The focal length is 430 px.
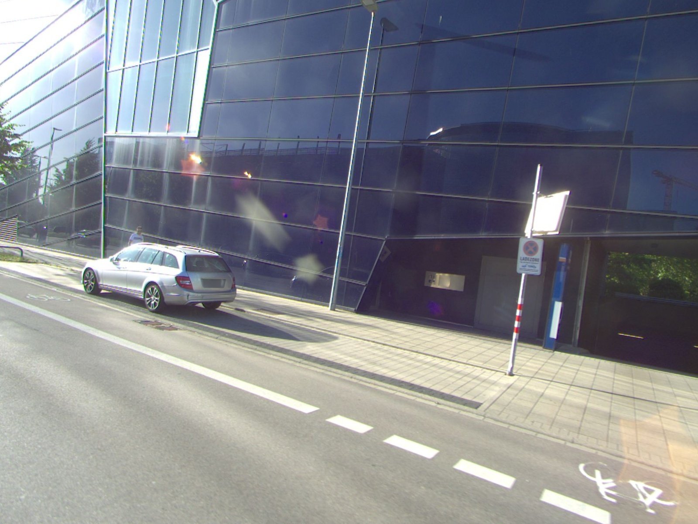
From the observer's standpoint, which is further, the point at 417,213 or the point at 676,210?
the point at 417,213

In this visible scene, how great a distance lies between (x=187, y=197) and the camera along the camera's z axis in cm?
1740

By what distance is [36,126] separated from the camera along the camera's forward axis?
83.1 feet

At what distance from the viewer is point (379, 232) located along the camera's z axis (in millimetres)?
12498

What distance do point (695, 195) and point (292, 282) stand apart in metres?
10.6

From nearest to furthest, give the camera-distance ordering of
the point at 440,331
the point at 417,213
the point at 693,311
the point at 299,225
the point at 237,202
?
the point at 440,331
the point at 417,213
the point at 299,225
the point at 237,202
the point at 693,311

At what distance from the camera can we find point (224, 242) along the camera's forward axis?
52.8ft

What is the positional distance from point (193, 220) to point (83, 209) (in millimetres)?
8721

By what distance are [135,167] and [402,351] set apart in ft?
54.0

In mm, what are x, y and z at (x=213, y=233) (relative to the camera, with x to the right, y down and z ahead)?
(-5124, -1022, 16462)

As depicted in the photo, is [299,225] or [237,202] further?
[237,202]

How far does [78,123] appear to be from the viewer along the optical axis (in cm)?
2263

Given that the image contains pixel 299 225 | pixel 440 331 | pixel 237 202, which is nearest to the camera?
pixel 440 331

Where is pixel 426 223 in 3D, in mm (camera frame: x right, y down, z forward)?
(2124, -1014, 11723)

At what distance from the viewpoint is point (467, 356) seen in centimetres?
839

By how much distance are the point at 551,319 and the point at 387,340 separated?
418 cm

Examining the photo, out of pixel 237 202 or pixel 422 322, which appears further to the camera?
pixel 237 202

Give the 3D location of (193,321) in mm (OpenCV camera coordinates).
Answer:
(-3232, 1195, 8971)

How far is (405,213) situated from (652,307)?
1619 centimetres

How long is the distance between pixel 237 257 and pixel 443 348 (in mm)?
9214

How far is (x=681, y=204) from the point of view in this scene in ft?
28.5

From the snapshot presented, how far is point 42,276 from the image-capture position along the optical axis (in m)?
12.8

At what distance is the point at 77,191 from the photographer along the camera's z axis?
22.2 meters
